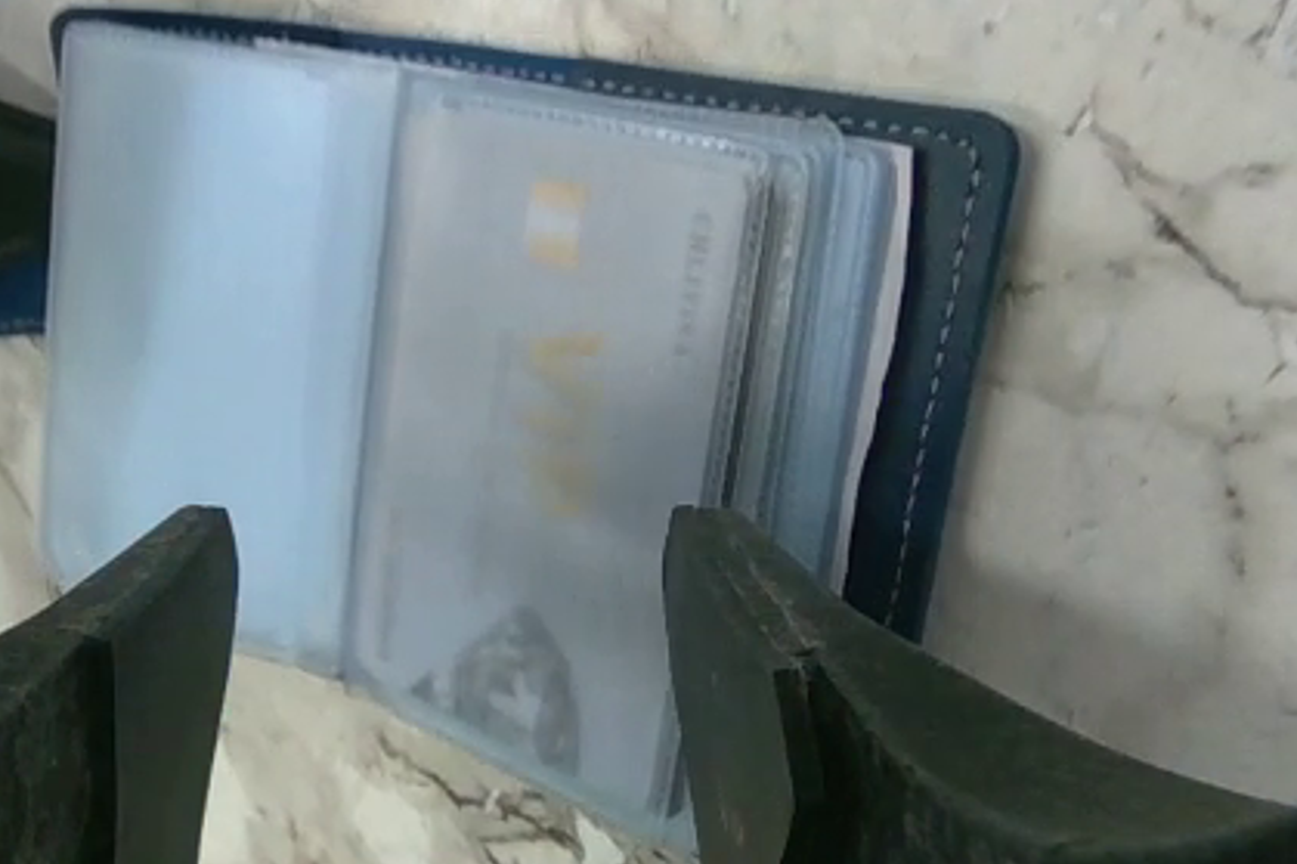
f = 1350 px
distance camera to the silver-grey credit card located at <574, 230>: 17.2 centimetres.
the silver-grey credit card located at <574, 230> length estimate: 8.9 centimetres.
